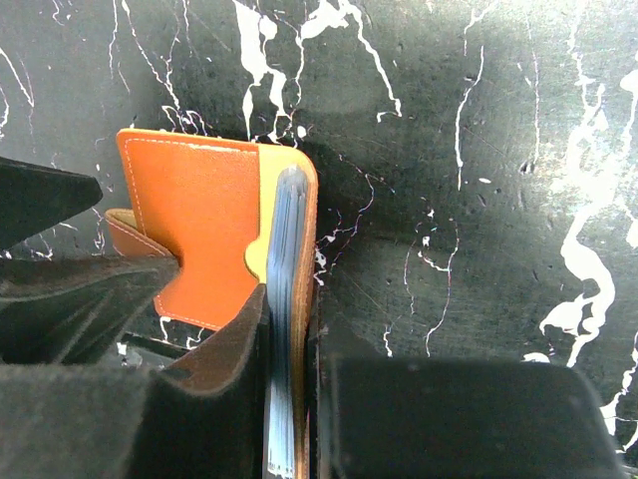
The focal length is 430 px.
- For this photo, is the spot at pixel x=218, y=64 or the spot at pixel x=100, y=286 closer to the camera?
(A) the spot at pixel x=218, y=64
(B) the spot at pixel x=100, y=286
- B
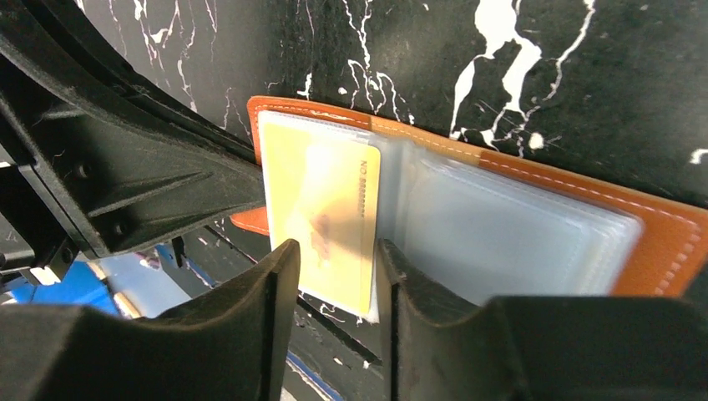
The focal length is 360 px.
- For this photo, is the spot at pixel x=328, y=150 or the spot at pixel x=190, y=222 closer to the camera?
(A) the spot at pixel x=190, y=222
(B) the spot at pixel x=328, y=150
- B
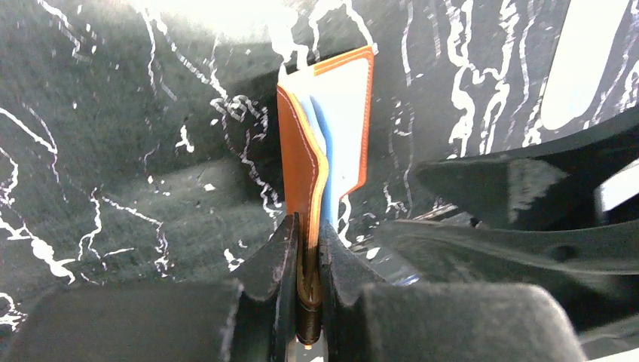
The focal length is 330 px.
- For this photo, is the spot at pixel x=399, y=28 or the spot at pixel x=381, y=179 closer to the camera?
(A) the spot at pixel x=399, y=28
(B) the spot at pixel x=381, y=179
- A
